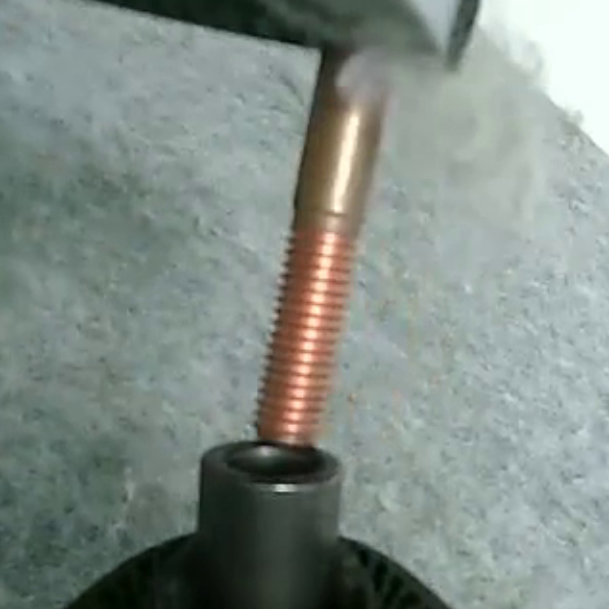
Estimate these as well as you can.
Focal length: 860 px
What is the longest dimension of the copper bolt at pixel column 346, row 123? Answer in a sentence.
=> The object referred to as the copper bolt at pixel column 346, row 123 is roughly 4.5cm long.
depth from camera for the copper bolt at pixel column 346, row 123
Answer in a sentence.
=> The distance between the lens and the copper bolt at pixel column 346, row 123 is 11.2cm.
